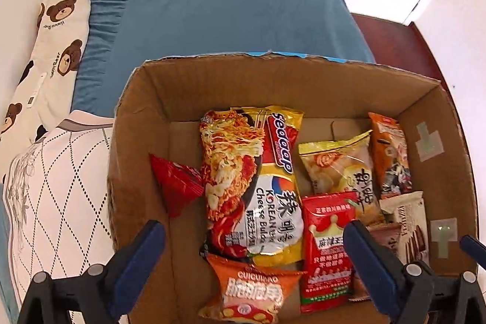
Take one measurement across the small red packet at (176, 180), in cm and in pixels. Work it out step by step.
True span ≈ 4.0 cm
Edge pixels: (159, 187), (200, 172)
Span in pixels = √((200 - 159)² + (187 - 172)²) = 44 px
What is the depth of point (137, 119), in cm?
16.2
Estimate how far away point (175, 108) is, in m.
0.22
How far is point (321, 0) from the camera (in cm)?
80.0
